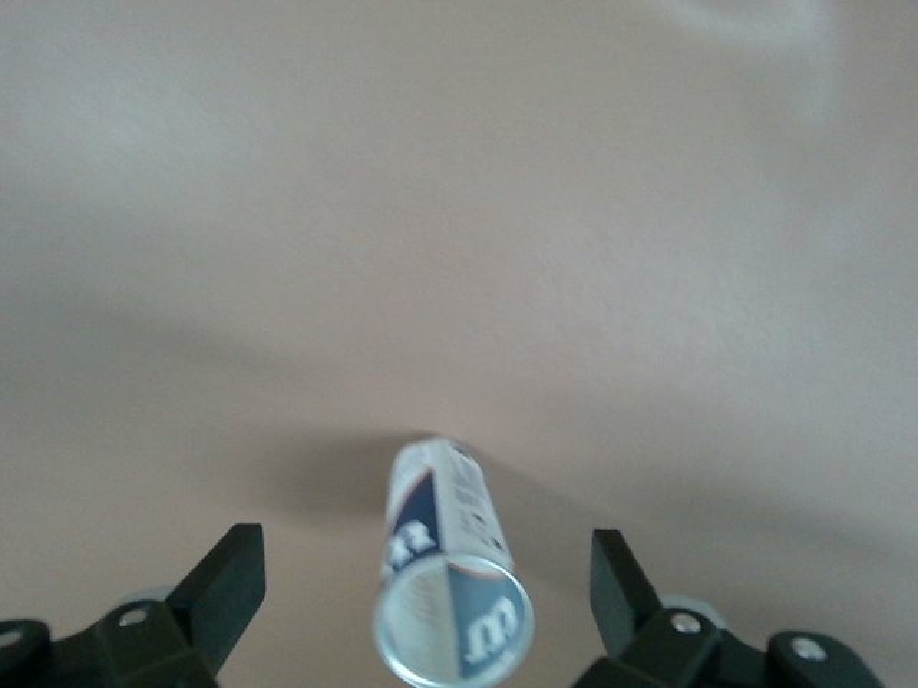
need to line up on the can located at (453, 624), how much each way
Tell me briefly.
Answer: Approximately 0.005 meters right and 0.109 meters down.
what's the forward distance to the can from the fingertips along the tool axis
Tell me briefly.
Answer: 0.146 meters or so.
